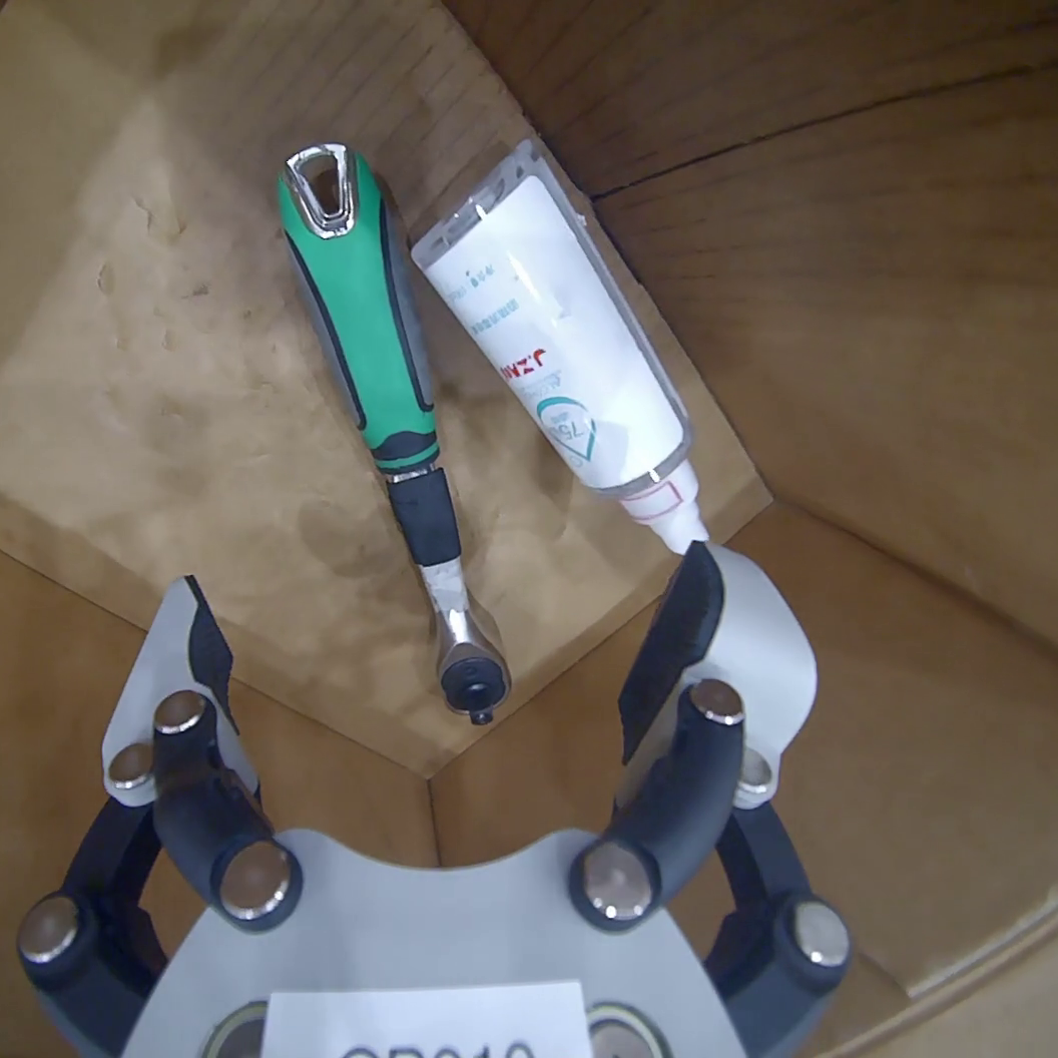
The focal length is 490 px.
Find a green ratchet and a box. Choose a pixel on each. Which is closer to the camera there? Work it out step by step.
Green ratchet: pixel (364, 331), depth ≈ 13.1 cm
Box: pixel (883, 352), depth ≈ 9.5 cm
Compare the depths: 9.5 < 13.1
Closer to the camera: box
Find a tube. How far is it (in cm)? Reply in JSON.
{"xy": [553, 331], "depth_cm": 12.6}
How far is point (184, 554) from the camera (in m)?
0.18
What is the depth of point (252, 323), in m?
0.15
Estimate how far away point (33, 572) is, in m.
0.17
